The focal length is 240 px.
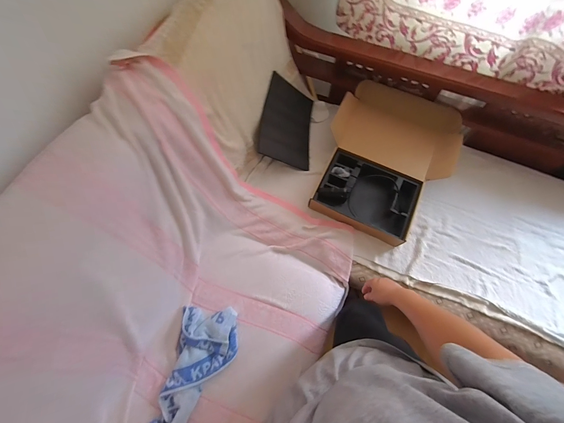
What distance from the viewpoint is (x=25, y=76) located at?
2.075 feet

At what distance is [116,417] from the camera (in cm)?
73.0

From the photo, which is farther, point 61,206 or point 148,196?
point 148,196

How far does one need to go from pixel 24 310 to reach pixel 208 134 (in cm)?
58.0

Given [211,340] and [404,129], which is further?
[404,129]

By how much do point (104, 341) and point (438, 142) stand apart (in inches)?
51.16

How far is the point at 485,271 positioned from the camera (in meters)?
0.877

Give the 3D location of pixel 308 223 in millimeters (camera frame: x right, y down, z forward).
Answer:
(100, 46, 939)

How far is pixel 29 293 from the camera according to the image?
1.613 feet

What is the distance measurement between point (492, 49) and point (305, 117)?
664 millimetres

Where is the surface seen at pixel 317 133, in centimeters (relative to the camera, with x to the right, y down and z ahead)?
(15.9, -35.1, 109.8)

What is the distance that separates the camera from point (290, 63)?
0.993 m

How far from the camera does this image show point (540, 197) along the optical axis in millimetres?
1053

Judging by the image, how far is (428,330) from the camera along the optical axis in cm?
41.8

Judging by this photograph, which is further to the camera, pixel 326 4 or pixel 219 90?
pixel 326 4

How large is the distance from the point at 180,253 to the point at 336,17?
1153 mm

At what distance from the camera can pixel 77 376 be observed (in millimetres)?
653

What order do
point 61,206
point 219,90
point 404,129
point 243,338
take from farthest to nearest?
point 404,129 > point 243,338 > point 219,90 > point 61,206

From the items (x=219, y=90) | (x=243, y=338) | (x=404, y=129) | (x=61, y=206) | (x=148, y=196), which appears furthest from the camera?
(x=404, y=129)

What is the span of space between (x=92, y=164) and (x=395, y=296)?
28.13 inches

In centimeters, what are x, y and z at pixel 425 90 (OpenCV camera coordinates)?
(57.8, -48.6, 98.2)

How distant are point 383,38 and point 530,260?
3.268 feet

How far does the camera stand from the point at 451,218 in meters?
0.941
